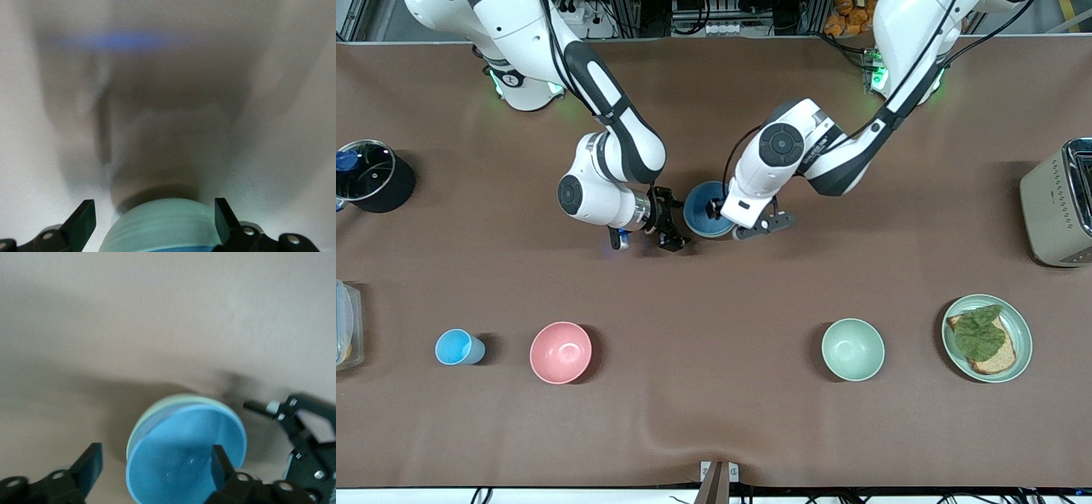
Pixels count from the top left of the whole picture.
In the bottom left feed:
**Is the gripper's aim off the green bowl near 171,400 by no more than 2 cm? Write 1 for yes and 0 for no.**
0

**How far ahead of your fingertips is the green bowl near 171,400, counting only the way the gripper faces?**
Estimated 0.051 m.

